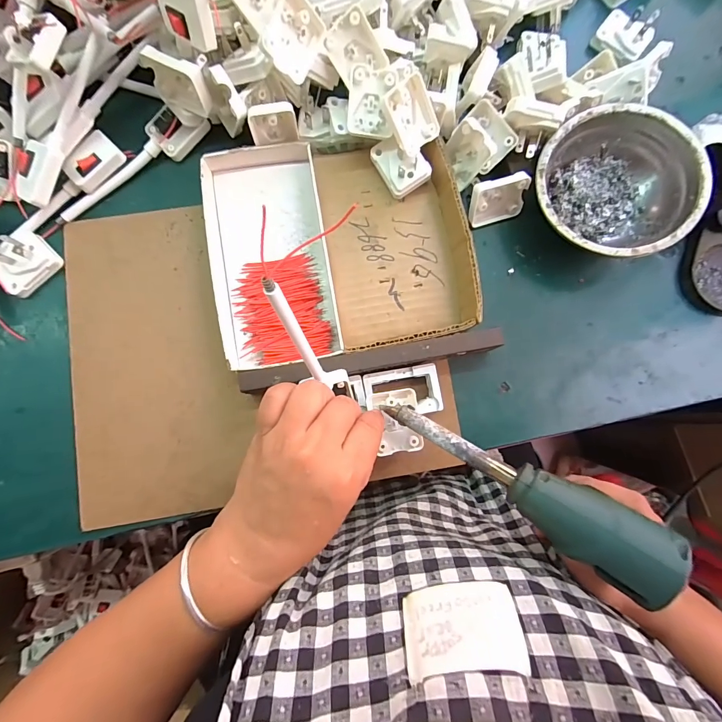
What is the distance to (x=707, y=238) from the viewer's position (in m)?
0.324

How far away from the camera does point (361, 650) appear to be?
18.1 centimetres

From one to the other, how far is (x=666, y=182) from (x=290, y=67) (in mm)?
323

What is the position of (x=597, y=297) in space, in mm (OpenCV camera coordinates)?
(214, -58, 328)

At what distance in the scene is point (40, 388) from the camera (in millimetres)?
298

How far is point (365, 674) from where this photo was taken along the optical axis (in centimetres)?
17.4

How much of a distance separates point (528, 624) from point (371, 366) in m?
0.179

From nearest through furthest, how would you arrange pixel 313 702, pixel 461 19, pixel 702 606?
1. pixel 313 702
2. pixel 702 606
3. pixel 461 19

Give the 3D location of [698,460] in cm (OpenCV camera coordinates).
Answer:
(66.5, 19.7, 71.2)

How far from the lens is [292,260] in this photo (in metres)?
0.316

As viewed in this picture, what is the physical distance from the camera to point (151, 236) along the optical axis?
0.315 meters

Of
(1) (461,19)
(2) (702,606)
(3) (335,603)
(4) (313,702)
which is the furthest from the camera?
(1) (461,19)

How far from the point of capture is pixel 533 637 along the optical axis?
178mm

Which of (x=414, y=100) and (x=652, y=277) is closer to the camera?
(x=414, y=100)

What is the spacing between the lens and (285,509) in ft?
0.666

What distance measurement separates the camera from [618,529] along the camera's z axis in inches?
7.54

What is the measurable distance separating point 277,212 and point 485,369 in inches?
9.12

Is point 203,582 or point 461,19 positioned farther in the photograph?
point 461,19

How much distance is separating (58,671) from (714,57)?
2.366 ft

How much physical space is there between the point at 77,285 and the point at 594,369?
1.499 ft

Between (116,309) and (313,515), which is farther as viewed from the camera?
(116,309)

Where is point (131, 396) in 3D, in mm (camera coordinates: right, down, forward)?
(-190, 30, 299)

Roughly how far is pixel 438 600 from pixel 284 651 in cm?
8.1
